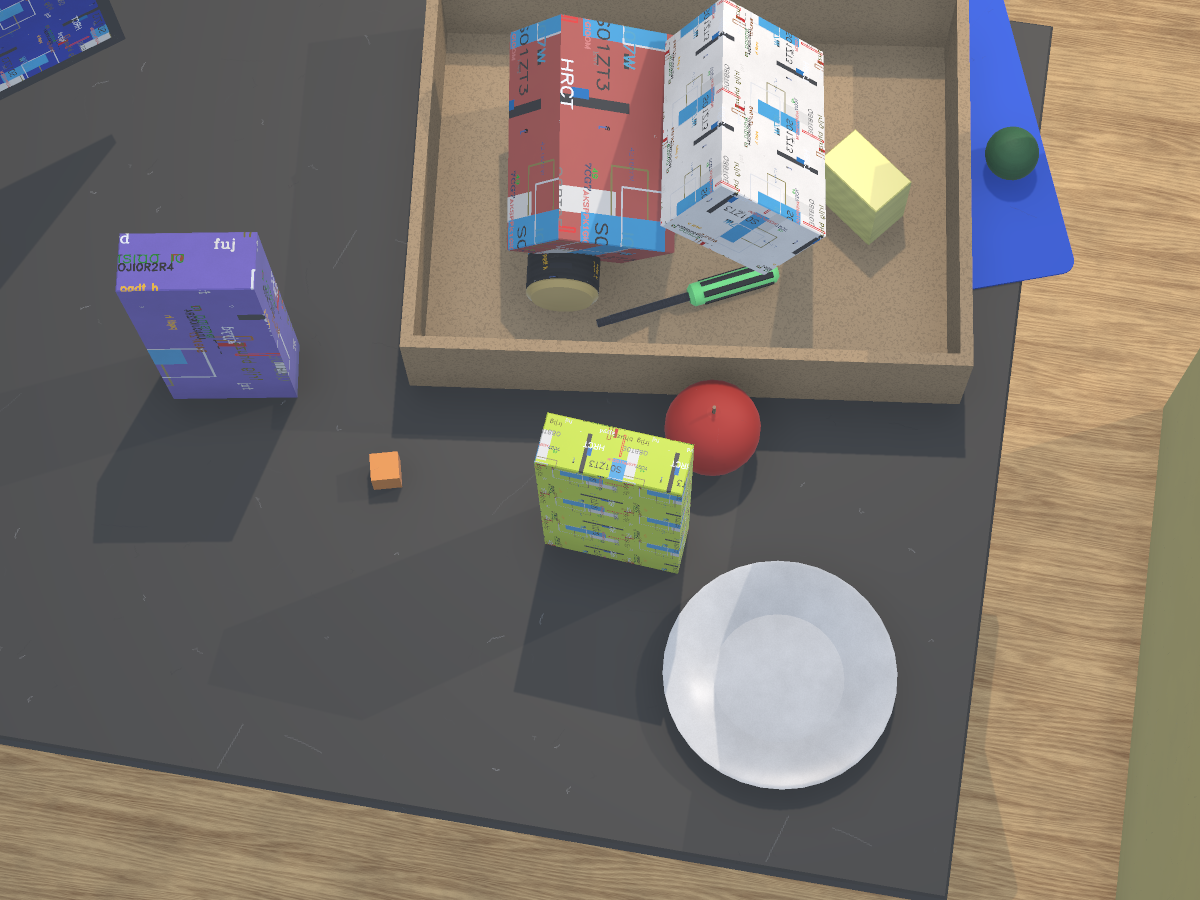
> Please report the distance between the lens and the screwdriver at column 703, row 292. Reply in plain English.
The scene depth at the screwdriver at column 703, row 292 is 5.4 feet.
> Please report the distance between the lens and the box at column 743, row 138. Reply in plain English.
The scene depth at the box at column 743, row 138 is 5.1 feet.
> Please report the distance between the lens and the ball at column 1012, row 153. Reply in plain English.
The scene depth at the ball at column 1012, row 153 is 5.5 feet.
> Please report the distance between the lens and the plate at column 780, row 675. Reply in plain English.
The scene depth at the plate at column 780, row 675 is 5.2 feet.
> Please report the distance between the lens and the spot at column 675, row 42. Reply in plain English.
The scene depth at the spot at column 675, row 42 is 5.3 feet.
> Please report the distance between the lens and the spot at column 306, row 894. Reply in plain English.
The scene depth at the spot at column 306, row 894 is 7.5 feet.
> What distance is there between the box at column 743, row 138 and the ball at column 1012, row 153? Reply in plain English.
Measured in 3D, the distance from the box at column 743, row 138 to the ball at column 1012, row 153 is 0.8 feet.
> What's the depth to the spot at column 519, row 248? Reply in plain English.
The spot at column 519, row 248 sits 5.3 feet from the camera.
